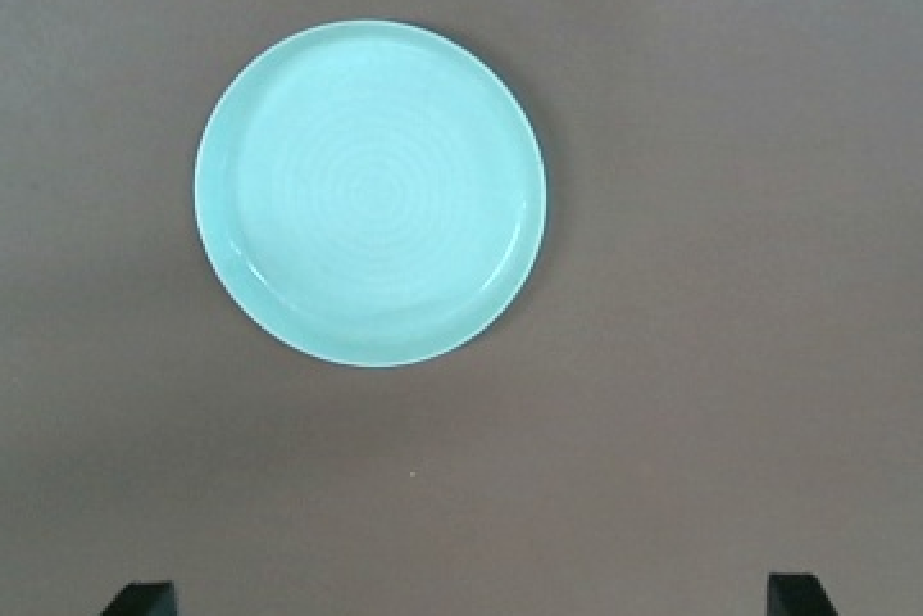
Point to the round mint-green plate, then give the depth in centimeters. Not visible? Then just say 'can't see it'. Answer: (370, 193), 53.6 cm
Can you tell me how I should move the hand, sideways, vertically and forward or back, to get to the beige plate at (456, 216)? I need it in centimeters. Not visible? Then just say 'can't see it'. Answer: can't see it
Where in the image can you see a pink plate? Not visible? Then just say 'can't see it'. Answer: can't see it
